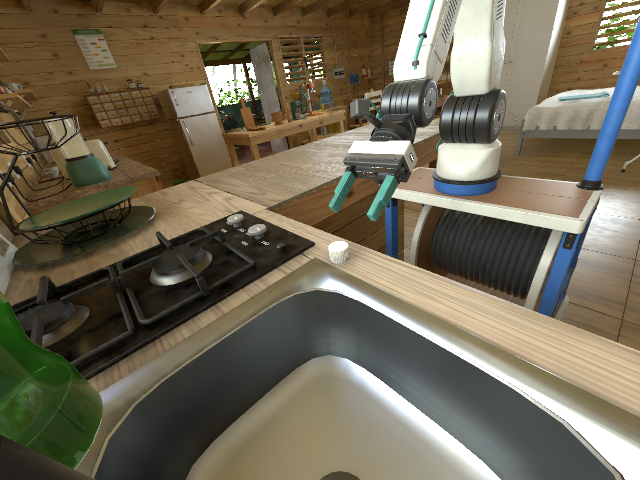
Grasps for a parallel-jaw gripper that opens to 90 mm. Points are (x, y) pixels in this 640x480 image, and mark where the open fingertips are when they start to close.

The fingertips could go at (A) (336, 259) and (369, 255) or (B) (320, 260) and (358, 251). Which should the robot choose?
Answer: B

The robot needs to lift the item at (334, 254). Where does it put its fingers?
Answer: [[324, 257], [355, 254]]

